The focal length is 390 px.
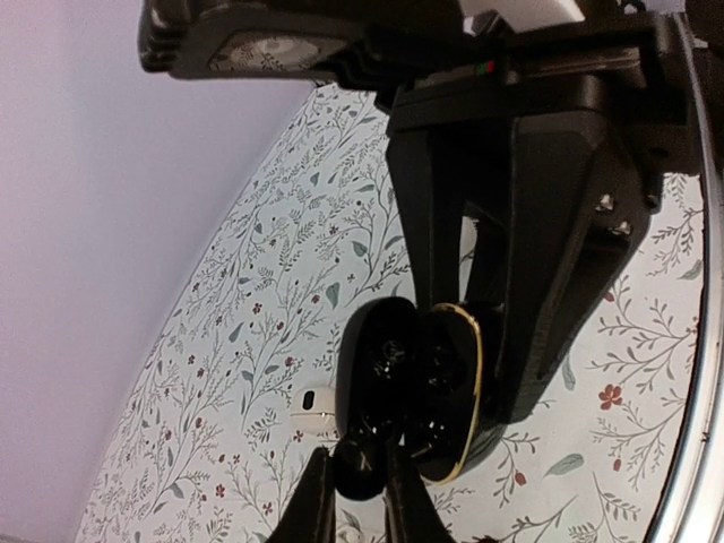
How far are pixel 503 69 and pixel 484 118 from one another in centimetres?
1.4

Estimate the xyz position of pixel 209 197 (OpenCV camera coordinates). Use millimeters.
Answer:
(-281, -130, 686)

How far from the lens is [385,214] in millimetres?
448

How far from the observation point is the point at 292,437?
0.355 m

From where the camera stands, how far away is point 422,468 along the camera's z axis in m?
0.099

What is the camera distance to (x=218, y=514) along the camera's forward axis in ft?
1.147

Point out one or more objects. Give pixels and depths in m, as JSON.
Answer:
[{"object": "black earbud", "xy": [360, 458], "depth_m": 0.084}]

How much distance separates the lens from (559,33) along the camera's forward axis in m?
0.073

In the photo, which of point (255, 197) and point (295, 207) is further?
point (255, 197)

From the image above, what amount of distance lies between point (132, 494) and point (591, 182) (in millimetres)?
650

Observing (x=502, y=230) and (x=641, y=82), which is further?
(x=502, y=230)

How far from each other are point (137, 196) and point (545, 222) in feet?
2.191

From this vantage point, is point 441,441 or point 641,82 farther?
point 441,441

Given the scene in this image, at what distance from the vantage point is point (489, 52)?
0.087 m

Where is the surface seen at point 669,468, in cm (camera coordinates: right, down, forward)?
(20.4, 13.3, 17.2)

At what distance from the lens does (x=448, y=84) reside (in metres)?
0.099

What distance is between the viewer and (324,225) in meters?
0.503

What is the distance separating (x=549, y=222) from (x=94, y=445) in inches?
30.74
